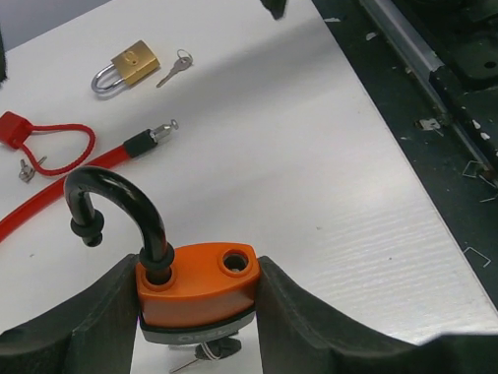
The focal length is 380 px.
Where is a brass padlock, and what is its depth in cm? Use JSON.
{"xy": [138, 61], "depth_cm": 38.2}
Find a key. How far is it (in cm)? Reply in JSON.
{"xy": [183, 62], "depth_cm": 37.8}
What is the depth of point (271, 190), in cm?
26.9
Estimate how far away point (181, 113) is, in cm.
34.2
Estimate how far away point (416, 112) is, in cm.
27.9
